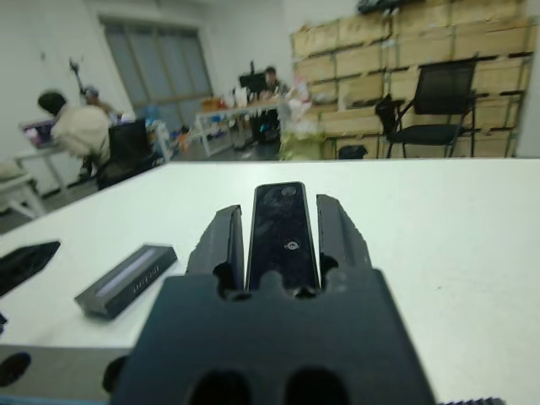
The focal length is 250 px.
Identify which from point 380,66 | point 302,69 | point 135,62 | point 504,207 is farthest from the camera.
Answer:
point 135,62

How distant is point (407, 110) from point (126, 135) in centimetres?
238.6

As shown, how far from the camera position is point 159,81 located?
14.201ft

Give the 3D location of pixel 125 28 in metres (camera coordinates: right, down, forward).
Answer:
(-2.362, -2.899, 3.778)

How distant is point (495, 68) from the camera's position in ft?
6.327

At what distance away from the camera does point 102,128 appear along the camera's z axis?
197.4cm

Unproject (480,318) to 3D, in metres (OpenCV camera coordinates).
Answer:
(0.176, 0.089, 0.216)

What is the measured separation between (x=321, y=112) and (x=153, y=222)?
2.543 metres

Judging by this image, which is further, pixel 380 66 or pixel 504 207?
pixel 380 66

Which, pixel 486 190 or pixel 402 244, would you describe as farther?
pixel 486 190

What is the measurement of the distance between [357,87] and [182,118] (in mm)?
3433

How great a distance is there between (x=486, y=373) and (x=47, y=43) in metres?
4.661

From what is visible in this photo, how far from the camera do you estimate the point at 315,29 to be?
2640mm

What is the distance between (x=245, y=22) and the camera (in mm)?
3942

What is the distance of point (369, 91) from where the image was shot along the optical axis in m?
2.602

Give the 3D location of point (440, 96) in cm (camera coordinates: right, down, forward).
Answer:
(129.4, -96.5, 199.9)

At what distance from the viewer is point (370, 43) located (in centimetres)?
243.6

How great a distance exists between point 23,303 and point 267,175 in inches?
19.62

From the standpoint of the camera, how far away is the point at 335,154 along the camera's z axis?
2740 mm

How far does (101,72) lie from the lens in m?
3.512

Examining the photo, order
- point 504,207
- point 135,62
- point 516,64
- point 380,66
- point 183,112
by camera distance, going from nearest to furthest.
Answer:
point 504,207 < point 516,64 < point 380,66 < point 135,62 < point 183,112

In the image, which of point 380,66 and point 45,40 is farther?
point 45,40

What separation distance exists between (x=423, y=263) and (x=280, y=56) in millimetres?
4384
